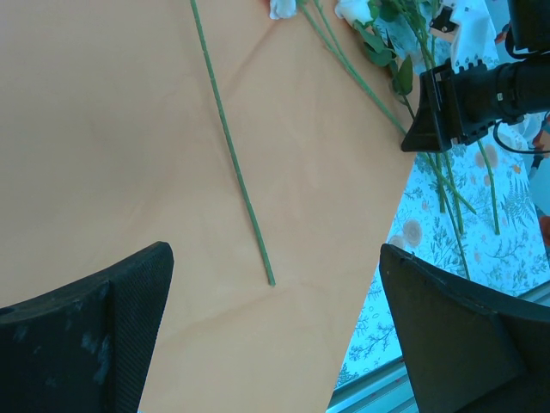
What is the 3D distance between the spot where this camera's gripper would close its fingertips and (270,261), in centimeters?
21.2

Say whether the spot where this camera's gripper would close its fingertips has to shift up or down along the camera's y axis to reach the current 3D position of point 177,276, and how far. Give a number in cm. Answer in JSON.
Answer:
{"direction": "down", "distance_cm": 4.5}

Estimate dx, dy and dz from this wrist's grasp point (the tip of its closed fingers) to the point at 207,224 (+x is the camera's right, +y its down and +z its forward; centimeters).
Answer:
(-6.4, -0.1, 18.1)

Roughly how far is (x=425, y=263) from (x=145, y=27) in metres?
0.343

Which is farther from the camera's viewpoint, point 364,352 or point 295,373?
point 364,352

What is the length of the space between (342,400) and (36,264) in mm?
334

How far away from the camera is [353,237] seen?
0.420 m

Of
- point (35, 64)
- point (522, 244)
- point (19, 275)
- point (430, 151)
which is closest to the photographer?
point (19, 275)

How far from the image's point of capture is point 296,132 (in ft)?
1.319

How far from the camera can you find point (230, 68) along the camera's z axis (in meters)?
0.371

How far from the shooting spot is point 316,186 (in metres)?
0.404

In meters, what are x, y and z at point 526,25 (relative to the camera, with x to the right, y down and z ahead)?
(0.237, -0.169, 0.311)

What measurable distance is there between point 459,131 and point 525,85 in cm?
7.6

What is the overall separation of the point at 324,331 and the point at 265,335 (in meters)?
0.074

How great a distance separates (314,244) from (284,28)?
27.1 cm

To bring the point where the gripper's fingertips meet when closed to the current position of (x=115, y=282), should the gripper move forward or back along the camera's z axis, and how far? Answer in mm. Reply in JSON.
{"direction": "back", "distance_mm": 49}

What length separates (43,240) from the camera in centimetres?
26.3

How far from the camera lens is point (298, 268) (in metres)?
0.373

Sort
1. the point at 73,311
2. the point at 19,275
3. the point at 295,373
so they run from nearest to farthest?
the point at 73,311 → the point at 19,275 → the point at 295,373

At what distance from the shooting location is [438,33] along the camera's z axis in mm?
389

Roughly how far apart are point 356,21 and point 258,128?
227mm

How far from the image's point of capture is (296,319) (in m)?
0.362

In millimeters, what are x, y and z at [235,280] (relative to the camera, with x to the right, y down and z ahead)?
(-36, 73, 335)

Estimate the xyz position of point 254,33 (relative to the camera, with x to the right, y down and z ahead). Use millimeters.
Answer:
(-20, -206, 396)

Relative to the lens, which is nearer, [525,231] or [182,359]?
[182,359]

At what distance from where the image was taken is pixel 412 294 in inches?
4.43
